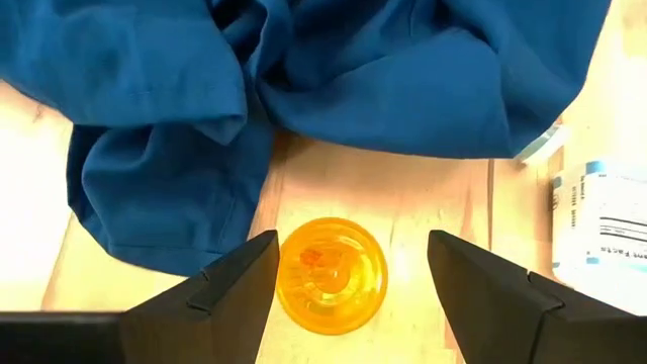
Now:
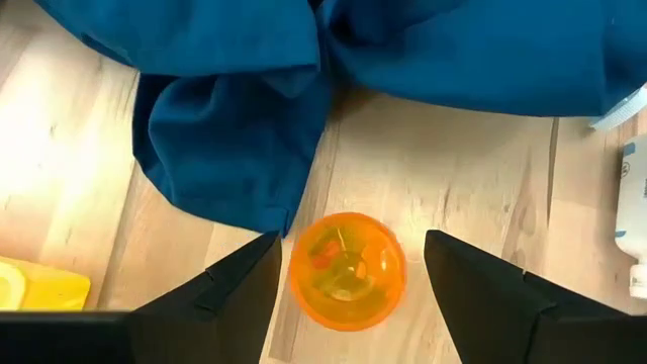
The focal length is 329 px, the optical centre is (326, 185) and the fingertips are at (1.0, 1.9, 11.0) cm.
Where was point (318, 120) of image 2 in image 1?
[261, 166]
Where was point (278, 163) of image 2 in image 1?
[220, 208]
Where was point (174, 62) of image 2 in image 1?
[104, 112]
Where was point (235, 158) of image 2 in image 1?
[174, 205]
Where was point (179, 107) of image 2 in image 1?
[113, 157]
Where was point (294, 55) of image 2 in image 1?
[222, 105]
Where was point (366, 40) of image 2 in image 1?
[299, 89]
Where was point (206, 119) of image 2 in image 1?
[142, 168]
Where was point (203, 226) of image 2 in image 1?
[143, 275]
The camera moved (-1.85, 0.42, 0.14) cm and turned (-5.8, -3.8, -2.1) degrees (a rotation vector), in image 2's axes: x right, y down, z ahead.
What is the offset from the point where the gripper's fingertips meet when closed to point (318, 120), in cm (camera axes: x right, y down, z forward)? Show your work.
In image 1: (261, 166)
Lens distortion: small
Corrected for the turn = (261, 166) rotated by (5.8, 3.8, 2.1) degrees = (284, 131)
Parallax in x = 284 - 318 = -34 px
Pixels from centre = 284 - 326 = -42 px
Depth = (focal length × move right - pixels from centre × move ahead) / parallax = (329 × (-1.85) - (-42) × 0.14) / (-34) = (-608.65 - (-5.88)) / (-34) = -602.77 / (-34) = 17.7 cm
Right of the camera = (x - centre x) × depth / focal length = (318 - 326) × 17.7 / 329 = -0.4 cm
Down from the camera = (y - centre y) × depth / focal length = (120 - 185) × 17.7 / 329 = -3.5 cm
Offset = (right, down, depth) - fingertips = (-0.4, -3.5, 17.7) - (1.0, 1.9, 11.0) = (-1.4, -5.4, 6.7) cm
Between the fingers? no
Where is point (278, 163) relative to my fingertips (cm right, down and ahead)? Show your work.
In image 1: (220, 208)
Lens distortion: small
Corrected for the turn = (220, 208) rotated by (5.8, 3.8, 2.1) degrees = (244, 171)
Parallax in x = 244 - 278 = -34 px
Pixels from centre = 244 - 326 = -82 px
Depth = (focal length × move right - pixels from centre × move ahead) / parallax = (329 × (-1.85) - (-82) × 0.14) / (-34) = (-608.65 - (-11.48)) / (-34) = -597.17 / (-34) = 17.6 cm
Right of the camera = (x - centre x) × depth / focal length = (278 - 326) × 17.6 / 329 = -2.6 cm
Down from the camera = (y - centre y) × depth / focal length = (163 - 185) × 17.6 / 329 = -1.2 cm
Offset = (right, down, depth) - fingertips = (-2.6, -1.2, 17.6) - (1.0, 1.9, 11.0) = (-3.6, -3.1, 6.6) cm
Between the fingers? no
